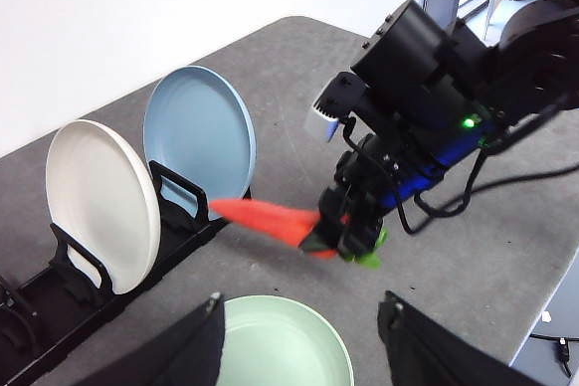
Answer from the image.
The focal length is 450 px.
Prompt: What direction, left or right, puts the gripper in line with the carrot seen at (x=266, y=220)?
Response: left

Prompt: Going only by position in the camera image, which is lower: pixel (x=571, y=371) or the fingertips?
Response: pixel (x=571, y=371)

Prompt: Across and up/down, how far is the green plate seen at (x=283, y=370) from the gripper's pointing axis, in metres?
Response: 0.022 metres left and 0.245 metres down

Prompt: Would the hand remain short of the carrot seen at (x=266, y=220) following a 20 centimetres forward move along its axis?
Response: yes

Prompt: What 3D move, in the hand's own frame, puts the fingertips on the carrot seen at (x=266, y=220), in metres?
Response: 0.040 metres left, 0.098 metres down and 0.328 metres forward

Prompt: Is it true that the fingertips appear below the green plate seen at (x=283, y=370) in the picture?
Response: no

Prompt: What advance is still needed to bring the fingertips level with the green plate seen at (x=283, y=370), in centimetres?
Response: 27.2 centimetres

